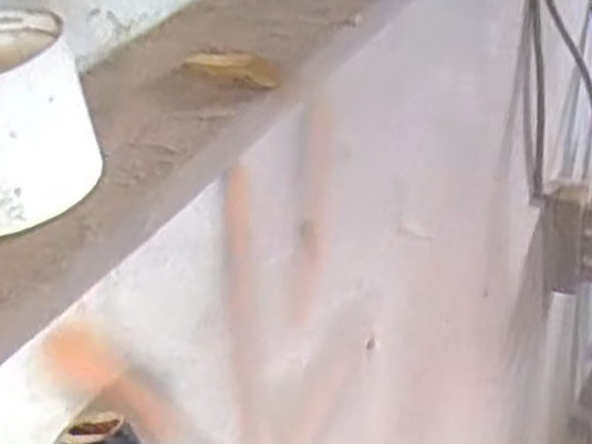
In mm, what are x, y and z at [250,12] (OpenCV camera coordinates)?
(-21, -98, 408)

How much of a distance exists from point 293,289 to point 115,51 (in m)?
0.26

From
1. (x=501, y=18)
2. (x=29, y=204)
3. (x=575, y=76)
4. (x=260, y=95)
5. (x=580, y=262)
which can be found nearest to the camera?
(x=29, y=204)

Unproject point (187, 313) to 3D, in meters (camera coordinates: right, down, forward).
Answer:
(-0.061, 0.052, 0.504)

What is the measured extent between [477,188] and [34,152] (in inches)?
26.27

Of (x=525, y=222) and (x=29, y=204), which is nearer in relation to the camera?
(x=29, y=204)

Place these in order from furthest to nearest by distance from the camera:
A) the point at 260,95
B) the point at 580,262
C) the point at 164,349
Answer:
the point at 580,262 → the point at 164,349 → the point at 260,95

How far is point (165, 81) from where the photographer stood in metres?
0.36

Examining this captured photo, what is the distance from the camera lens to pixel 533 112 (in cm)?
98.9

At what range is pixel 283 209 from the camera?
547 mm

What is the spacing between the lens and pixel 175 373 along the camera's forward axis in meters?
0.51

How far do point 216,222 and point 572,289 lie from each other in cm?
78.2

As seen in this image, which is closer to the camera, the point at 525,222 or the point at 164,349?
the point at 164,349

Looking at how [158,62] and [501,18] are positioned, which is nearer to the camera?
[158,62]

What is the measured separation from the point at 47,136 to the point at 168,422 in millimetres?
268

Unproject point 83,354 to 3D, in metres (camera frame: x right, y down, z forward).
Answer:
(-0.103, 0.064, 0.440)

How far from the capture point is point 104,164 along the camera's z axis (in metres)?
0.31

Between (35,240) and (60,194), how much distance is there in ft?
0.06

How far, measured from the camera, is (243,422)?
23.01 inches

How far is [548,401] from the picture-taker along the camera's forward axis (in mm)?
1515

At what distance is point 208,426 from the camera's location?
547 millimetres

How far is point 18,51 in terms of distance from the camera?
314mm
